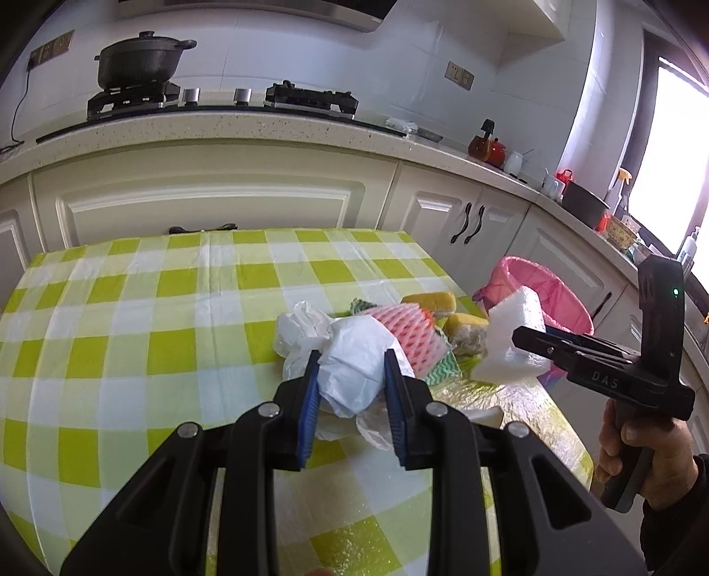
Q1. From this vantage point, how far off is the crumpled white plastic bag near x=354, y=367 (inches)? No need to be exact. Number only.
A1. 5

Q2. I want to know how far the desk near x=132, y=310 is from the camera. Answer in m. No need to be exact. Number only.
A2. 0.25

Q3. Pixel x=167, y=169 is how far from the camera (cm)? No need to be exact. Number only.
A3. 33

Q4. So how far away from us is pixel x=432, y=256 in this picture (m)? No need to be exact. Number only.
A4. 0.75

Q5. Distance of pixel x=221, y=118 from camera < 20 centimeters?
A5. no

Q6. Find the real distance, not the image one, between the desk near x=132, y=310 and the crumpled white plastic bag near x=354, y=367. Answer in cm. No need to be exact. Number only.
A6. 30

